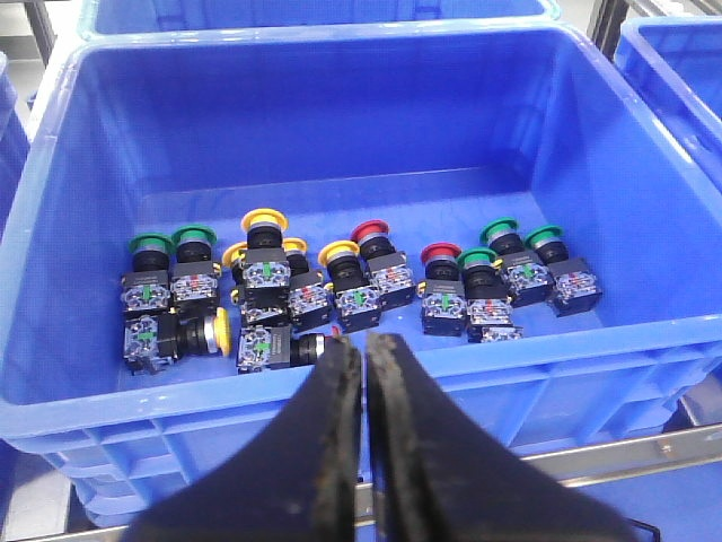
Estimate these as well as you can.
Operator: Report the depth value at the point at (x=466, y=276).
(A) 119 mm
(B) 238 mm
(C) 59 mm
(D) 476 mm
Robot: D
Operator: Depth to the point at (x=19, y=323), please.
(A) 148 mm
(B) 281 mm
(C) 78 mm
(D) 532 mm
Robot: B
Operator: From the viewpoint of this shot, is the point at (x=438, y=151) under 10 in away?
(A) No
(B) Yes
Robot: A
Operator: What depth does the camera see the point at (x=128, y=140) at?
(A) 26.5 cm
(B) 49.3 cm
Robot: B
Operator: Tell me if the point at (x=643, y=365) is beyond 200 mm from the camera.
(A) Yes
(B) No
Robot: A
